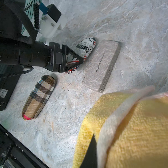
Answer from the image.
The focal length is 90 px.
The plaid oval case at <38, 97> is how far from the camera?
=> 38.0 centimetres.
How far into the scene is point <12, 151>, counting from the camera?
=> 40.9 centimetres.
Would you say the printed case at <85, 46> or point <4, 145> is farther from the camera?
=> Point <4, 145>.
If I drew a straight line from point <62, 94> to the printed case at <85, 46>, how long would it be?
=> 18.6 centimetres.
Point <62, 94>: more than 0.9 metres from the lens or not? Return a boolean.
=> False
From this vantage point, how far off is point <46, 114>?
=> 38.3 centimetres.
